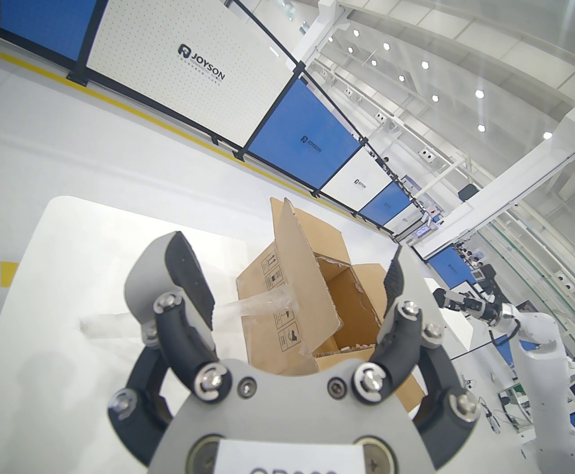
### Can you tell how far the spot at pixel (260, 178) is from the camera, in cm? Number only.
252.0

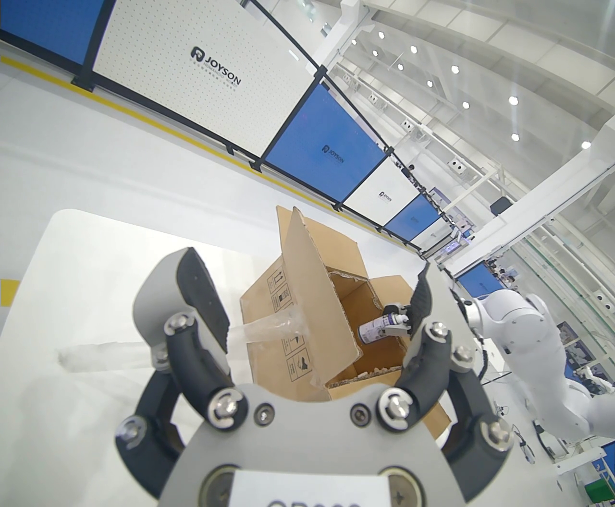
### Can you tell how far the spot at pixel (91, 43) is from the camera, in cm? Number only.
136.5

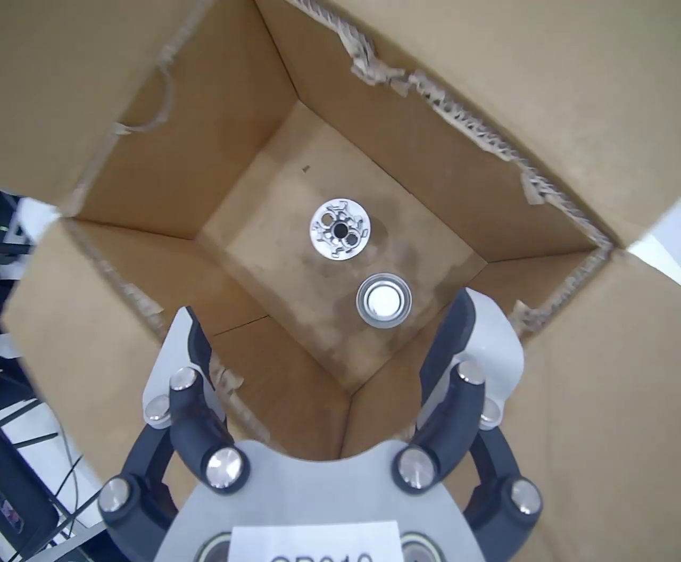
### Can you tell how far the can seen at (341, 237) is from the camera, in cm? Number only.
25.2

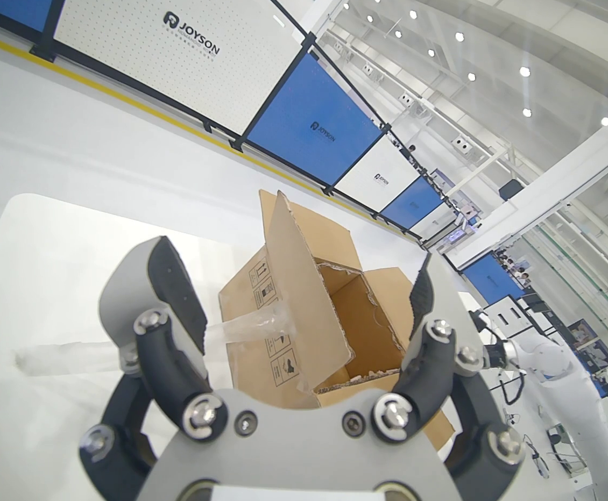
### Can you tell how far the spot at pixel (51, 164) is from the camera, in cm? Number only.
108.9

